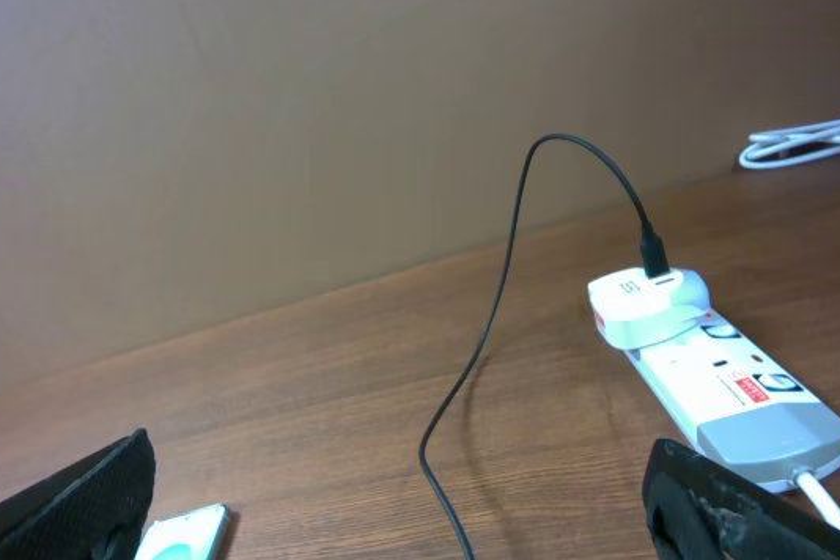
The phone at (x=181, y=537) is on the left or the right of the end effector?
left
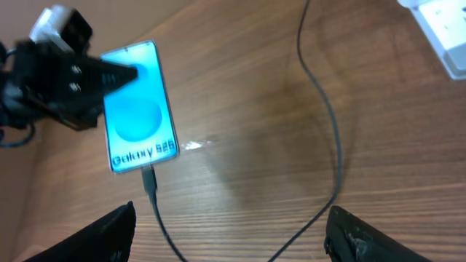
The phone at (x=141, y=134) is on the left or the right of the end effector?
left
